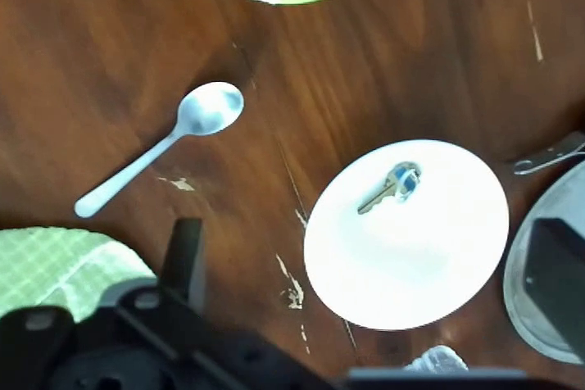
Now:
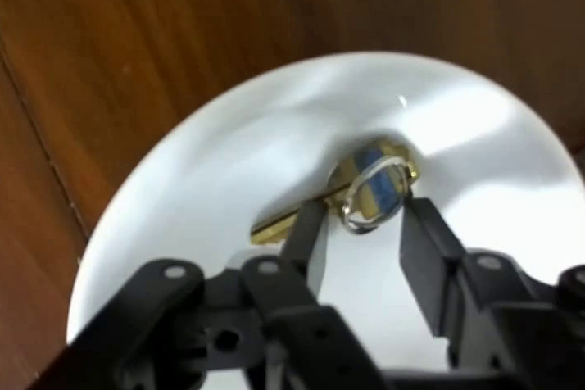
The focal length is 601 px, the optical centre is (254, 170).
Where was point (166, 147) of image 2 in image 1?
[343, 175]
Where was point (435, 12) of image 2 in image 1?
[444, 108]
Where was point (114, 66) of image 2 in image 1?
[314, 137]
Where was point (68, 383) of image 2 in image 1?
on the gripper
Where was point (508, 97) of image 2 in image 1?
[466, 154]
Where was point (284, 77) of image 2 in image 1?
[384, 151]
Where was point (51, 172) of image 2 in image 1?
[288, 177]
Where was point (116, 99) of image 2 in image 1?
[314, 149]
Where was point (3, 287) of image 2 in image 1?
[267, 220]
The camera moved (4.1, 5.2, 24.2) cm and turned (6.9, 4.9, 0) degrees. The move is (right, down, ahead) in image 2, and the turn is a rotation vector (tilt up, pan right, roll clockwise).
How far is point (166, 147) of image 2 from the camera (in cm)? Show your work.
Match in image 1: (343, 175)
Lens distortion: small
Without the rotation = (343, 175) rotated by (-6.9, -4.9, 0) degrees = (291, 247)
Disparity in x = 291 − 166 = 125 px
Pixels from centre = 291 − 254 = 37 px
Depth = (focal length × move right − pixels from centre × move ahead) / disparity = (601 × 4.1 − 37 × 24.2) / 125 = (2464.1 − 895.4) / 125 = 1568.7 / 125 = 12.5 cm
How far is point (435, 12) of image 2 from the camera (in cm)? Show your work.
Match in image 1: (444, 108)
Lens distortion: small
Without the rotation = (444, 108) rotated by (-6.9, -4.9, 0) degrees = (388, 181)
Disparity in y = 181 − 12 = 169 px
Pixels from centre = 181 − 170 = 11 px
Depth = (focal length × move down − pixels from centre × move ahead) / disparity = (601 × 5.2 − 11 × 24.2) / 169 = (3125.2 − 266.2) / 169 = 2859 / 169 = 16.9 cm
